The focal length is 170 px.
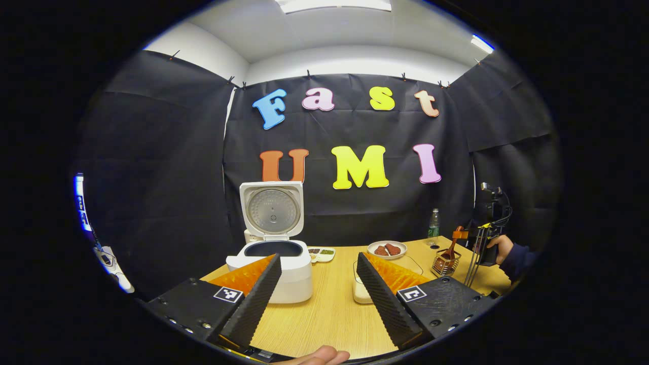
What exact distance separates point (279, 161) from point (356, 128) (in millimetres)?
534

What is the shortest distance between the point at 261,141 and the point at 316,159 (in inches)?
15.25

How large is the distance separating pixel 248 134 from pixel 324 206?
2.406 ft

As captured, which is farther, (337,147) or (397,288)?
(337,147)

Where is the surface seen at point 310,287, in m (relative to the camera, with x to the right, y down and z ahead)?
(-0.037, 0.305, 0.343)

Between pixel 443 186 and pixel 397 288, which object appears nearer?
pixel 397 288

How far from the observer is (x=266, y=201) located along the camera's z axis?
1.779ft

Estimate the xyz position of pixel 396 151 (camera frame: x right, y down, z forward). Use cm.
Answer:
(44.7, -23.1, 90.7)

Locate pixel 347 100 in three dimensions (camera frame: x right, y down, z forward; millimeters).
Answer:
(159, -645, 948)

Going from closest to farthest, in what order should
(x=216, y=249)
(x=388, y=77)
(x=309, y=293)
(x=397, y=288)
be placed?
(x=397, y=288)
(x=309, y=293)
(x=216, y=249)
(x=388, y=77)

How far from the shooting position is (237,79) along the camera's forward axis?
0.94m

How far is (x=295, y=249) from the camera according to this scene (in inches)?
20.34

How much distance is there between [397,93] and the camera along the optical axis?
35.92 inches

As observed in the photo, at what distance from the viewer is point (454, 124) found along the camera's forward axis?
2.583ft

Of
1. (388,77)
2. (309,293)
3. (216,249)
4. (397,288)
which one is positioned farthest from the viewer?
(388,77)

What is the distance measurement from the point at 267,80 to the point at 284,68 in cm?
20.2

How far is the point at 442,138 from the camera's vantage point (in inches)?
32.15

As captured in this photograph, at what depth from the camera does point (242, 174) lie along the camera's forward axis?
0.93 meters

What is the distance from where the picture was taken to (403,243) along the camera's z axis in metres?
0.74

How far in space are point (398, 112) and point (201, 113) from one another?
1.28 meters

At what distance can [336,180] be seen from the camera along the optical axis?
93.9 cm

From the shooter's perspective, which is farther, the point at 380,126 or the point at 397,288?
the point at 380,126

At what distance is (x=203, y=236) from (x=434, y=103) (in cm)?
182.7
